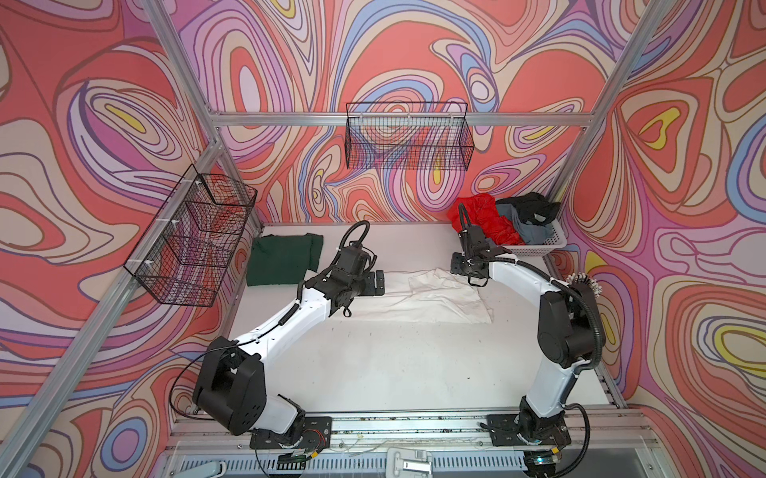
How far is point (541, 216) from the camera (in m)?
1.14
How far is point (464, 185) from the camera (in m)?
1.16
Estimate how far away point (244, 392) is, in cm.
41.3
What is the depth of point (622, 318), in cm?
82.7
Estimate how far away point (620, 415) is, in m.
0.79
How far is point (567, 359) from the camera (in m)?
0.50
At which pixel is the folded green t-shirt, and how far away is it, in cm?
(269, 263), 108.7 cm
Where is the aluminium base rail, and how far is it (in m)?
(634, 448), 0.728 m
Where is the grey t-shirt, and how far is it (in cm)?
(530, 233), 107.6 cm
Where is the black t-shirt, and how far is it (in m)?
(534, 209), 1.135 m
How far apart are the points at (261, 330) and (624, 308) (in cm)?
94.3
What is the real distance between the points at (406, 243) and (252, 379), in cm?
94.1
